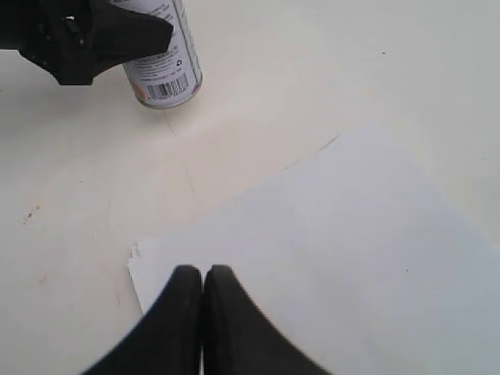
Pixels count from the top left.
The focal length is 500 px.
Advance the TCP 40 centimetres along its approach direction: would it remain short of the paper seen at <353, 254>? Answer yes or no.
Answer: no
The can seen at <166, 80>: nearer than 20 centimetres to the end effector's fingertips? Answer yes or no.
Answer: no
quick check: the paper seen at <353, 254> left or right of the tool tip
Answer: right
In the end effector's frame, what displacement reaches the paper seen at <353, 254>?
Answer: right by 10.8 centimetres, then down by 8.8 centimetres, then forward by 20.1 centimetres
